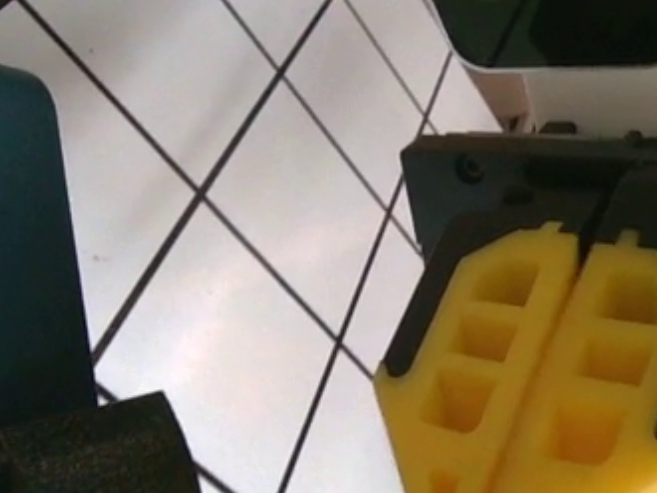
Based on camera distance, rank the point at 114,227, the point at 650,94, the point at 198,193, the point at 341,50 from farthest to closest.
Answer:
1. the point at 341,50
2. the point at 198,193
3. the point at 114,227
4. the point at 650,94

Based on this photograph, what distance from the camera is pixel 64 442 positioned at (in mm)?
116

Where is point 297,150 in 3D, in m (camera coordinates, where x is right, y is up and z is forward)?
(-0.015, 0.048, 0.408)

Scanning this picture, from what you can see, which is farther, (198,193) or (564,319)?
(198,193)

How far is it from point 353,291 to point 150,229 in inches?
4.96

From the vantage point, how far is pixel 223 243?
0.350 meters

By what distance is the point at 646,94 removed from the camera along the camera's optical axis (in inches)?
5.88

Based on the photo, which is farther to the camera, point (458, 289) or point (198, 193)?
point (198, 193)

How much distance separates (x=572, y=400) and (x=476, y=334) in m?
0.022

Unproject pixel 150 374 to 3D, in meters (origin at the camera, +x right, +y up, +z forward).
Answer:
(-0.065, -0.048, 0.300)

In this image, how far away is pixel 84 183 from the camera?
0.996 ft

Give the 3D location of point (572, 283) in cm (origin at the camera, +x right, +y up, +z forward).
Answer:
(4.0, -0.6, 12.5)

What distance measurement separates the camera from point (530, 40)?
0.441 feet

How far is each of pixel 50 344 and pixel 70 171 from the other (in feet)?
0.593

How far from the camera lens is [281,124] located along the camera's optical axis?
40.4 cm

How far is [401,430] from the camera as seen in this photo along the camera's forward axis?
120mm

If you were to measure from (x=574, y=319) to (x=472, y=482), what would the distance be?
1.19 inches

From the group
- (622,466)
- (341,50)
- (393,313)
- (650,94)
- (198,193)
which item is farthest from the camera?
(341,50)

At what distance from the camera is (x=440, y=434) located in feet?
0.380

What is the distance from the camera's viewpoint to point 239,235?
1.175ft

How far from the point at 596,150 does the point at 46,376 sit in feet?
0.344

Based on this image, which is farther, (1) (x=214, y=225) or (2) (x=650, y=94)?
(1) (x=214, y=225)

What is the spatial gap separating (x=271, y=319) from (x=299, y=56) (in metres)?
0.154
